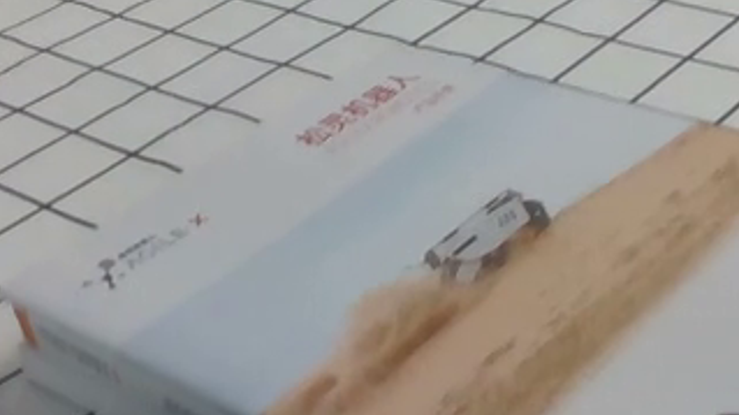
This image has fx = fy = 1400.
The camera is 29 centimetres above the table.
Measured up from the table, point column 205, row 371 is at 4 centimetres.
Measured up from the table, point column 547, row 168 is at 3 centimetres.
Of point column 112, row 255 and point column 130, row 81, point column 112, row 255 is higher.
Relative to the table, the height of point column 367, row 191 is 4 centimetres.
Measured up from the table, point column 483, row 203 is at 3 centimetres.
